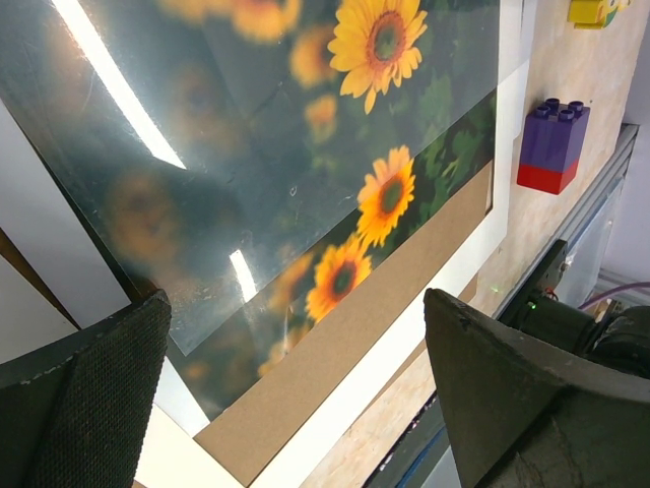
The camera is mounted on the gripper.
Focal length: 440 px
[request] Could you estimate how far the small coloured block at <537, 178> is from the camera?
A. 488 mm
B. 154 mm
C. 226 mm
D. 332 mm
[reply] D
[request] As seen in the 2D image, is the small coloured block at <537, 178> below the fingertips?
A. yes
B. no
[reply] B
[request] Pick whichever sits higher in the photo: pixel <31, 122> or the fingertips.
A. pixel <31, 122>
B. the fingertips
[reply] A
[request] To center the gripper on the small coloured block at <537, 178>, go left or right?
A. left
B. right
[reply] B
